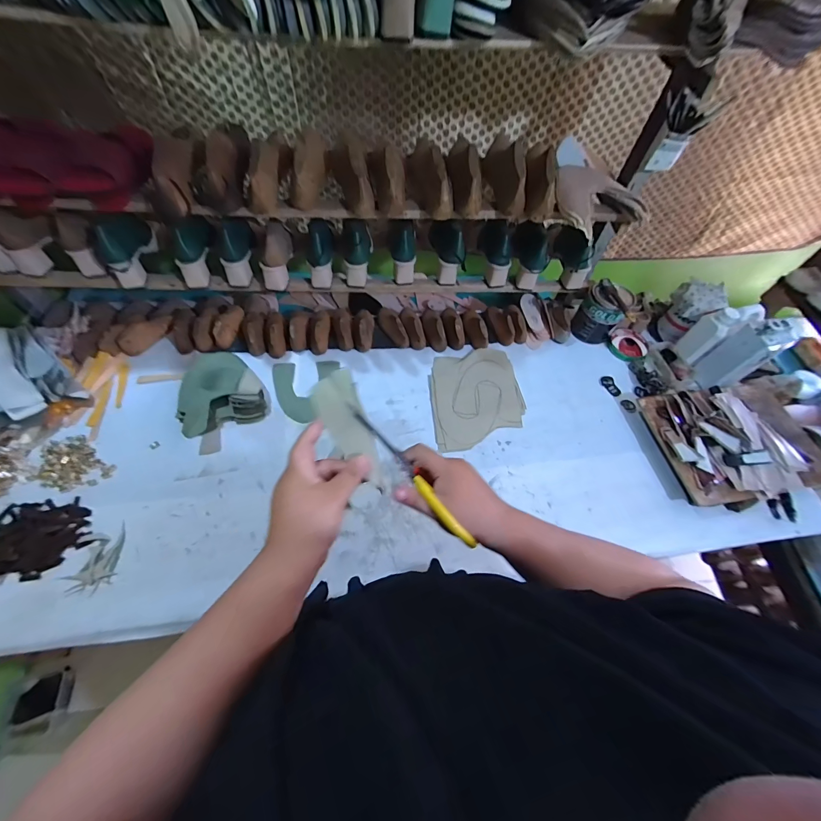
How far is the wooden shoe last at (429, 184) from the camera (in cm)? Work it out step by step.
Endpoints: (420, 139), (439, 220)
Actual size ~ 16.9 cm
Apparent size = sqrt((439 - 420)**2 + (220 - 139)**2) = 83 px
Focal length ~ 360 px
Distance = focal length * actual size / apparent size = 360 * 16.9 / 83 = 73.3 cm
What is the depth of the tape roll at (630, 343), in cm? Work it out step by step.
Endpoints: (607, 346), (647, 346)
Actual size ~ 10.7 cm
Apparent size = 647 - 607 = 40 px
Distance = focal length * actual size / apparent size = 360 * 10.7 / 40 = 96.3 cm
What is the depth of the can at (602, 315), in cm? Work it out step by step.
Endpoints: (616, 285), (583, 342)
Actual size ~ 17.2 cm
Apparent size = sqrt((616 - 583)**2 + (342 - 285)**2) = 66 px
Distance = focal length * actual size / apparent size = 360 * 17.2 / 66 = 93.8 cm
